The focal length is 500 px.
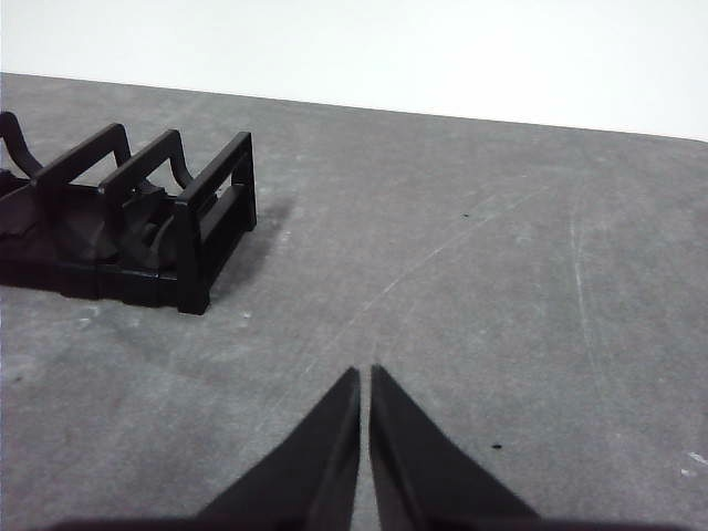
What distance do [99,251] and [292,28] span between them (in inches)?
17.94

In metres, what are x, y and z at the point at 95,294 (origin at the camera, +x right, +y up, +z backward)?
(-0.169, -0.020, -0.317)

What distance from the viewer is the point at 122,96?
655mm

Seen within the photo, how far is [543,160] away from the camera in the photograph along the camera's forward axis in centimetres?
58.0

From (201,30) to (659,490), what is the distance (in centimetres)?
69.2

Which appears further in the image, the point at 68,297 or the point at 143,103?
the point at 143,103

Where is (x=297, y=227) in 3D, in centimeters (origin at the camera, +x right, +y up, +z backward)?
(-5.5, 3.0, -41.3)

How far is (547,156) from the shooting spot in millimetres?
595

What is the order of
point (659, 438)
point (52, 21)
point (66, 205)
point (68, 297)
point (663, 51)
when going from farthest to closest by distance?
point (52, 21) → point (663, 51) → point (66, 205) → point (68, 297) → point (659, 438)

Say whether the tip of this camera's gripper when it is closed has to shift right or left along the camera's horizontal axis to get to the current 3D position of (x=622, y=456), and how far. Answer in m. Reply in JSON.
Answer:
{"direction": "right", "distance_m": 0.128}

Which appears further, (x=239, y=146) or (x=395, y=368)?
(x=239, y=146)

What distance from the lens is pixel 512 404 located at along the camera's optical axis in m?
0.273

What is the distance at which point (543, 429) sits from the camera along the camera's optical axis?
26.0cm

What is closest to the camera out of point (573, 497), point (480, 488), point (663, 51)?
point (480, 488)

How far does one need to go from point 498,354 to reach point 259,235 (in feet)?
0.676

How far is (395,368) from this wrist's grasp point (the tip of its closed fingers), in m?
0.169

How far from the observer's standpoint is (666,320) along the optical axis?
1.133 feet

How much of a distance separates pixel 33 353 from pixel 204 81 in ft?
1.708

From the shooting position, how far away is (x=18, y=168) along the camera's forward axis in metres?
0.426

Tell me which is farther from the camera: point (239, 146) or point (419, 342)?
point (239, 146)

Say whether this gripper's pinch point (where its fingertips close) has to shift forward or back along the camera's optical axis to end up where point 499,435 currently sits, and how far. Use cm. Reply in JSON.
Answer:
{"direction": "forward", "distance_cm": 13.2}

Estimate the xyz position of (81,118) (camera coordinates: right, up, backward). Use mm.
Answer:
(-325, 167, -578)

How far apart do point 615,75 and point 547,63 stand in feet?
0.296

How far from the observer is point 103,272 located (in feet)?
1.018

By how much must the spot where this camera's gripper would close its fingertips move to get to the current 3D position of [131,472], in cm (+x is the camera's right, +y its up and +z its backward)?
(-10.4, -6.3, -10.0)

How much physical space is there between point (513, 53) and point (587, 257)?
0.356 metres

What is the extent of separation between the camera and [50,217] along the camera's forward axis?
30.0 cm
